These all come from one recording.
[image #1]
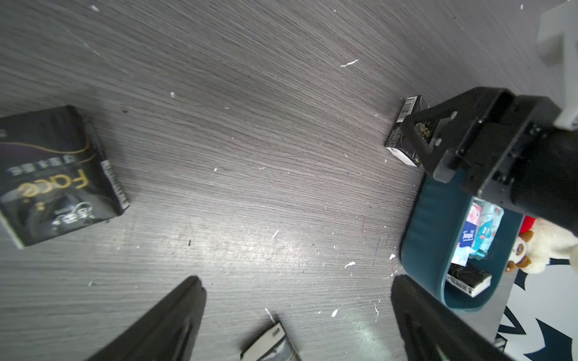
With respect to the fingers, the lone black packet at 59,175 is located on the left.
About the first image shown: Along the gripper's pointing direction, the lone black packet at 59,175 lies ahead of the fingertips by 35 mm.
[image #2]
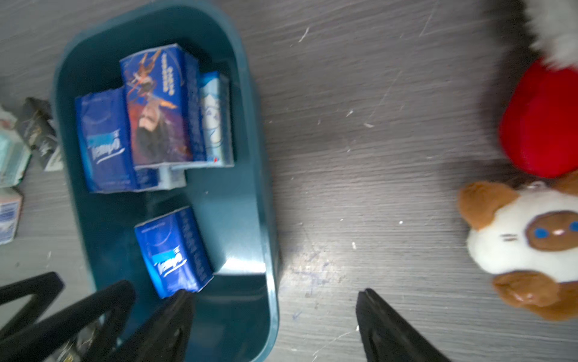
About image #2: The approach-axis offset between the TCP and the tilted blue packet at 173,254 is 77 mm.
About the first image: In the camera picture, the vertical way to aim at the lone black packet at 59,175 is up.
